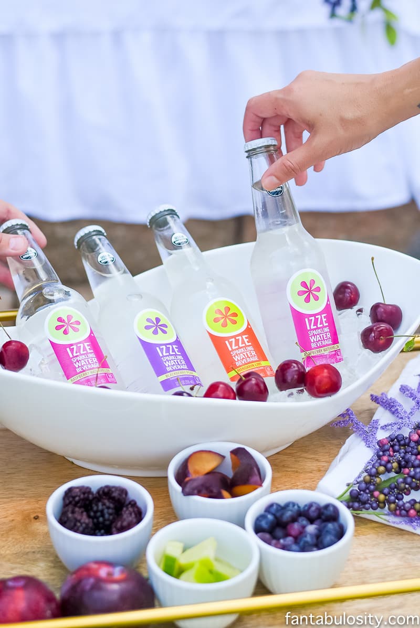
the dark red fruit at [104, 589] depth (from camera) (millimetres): 614
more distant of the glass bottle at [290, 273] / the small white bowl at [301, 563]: glass bottle
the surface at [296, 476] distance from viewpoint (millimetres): 777
